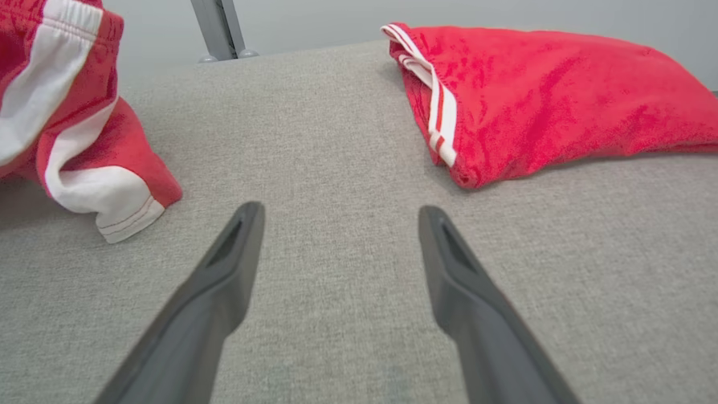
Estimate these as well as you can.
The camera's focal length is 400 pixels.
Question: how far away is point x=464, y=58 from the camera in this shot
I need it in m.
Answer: 0.287 meters

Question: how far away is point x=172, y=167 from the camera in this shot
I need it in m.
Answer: 0.254 meters

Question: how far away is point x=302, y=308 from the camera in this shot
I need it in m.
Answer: 0.184 meters

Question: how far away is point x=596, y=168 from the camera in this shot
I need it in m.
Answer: 0.239 meters

